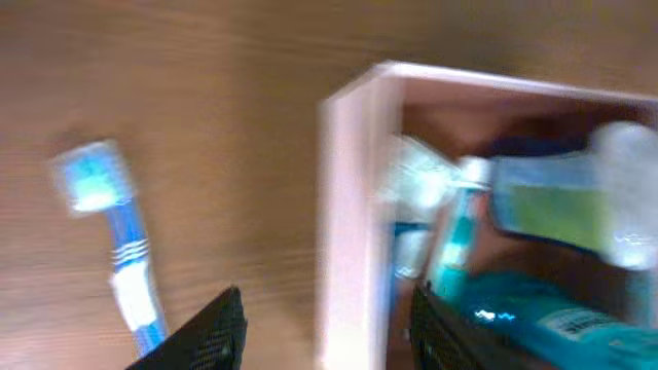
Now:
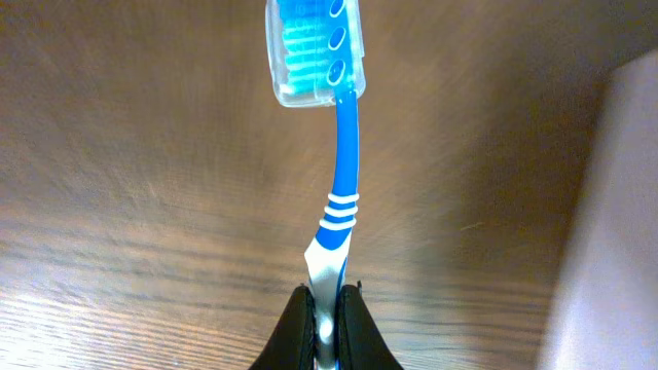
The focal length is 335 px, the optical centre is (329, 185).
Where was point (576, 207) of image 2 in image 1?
[317, 195]
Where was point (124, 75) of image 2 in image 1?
out of view
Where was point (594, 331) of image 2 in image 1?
[330, 269]
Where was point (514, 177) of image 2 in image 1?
[272, 185]
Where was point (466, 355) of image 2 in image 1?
[267, 303]
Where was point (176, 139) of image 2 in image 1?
[21, 209]
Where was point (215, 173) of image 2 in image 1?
[58, 226]
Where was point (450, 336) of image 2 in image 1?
[254, 294]
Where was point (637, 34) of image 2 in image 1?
[330, 83]
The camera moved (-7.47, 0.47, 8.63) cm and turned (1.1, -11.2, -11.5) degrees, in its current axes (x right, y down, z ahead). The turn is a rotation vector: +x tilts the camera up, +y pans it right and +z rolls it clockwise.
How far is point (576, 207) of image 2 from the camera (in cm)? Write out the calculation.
In image 1: (317, 195)
Lens distortion: small
Corrected for the turn = (317, 195) rotated by (-1.1, 11.2, 11.5) degrees = (380, 206)
Disparity in x = 380 − 576 = -196 px
Pixels from centre = 380 − 329 = 51 px
Depth = (focal length × move right − pixels from centre × move ahead) ÷ disparity = (335 × (-7.47) − 51 × 8.63) ÷ (-196) = (-2502.45 − 440.13) ÷ (-196) = -2942.58 ÷ (-196) = 15.0 cm
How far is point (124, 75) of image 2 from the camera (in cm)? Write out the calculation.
In image 1: out of view, so can't triangulate
Depth by eye ≈ 13.1 cm
